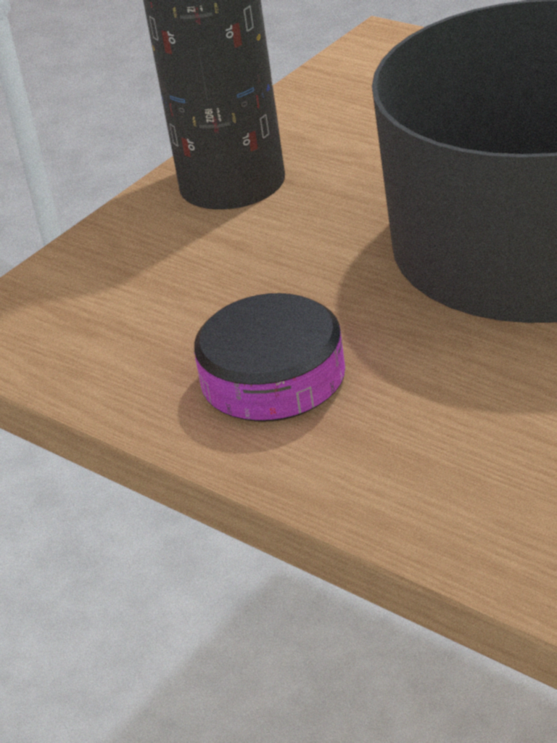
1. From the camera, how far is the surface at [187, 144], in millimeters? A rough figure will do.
The surface at [187, 144] lies at roughly 1039 mm from the camera.
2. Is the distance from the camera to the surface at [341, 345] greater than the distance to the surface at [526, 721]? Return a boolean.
False
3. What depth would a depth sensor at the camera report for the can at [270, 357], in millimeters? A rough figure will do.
The distance from the camera to the can at [270, 357] is 864 mm.
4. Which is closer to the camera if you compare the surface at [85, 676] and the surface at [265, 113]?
For the surface at [85, 676] versus the surface at [265, 113], closer to the camera is the surface at [265, 113].
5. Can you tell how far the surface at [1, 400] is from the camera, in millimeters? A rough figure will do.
The estimated depth of the surface at [1, 400] from the camera is 925 mm.
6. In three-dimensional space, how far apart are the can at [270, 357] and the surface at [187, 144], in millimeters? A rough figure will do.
The Euclidean distance from the can at [270, 357] to the surface at [187, 144] measures 235 mm.
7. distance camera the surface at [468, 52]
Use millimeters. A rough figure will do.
In this image, the depth of the surface at [468, 52] is roughly 1011 mm.
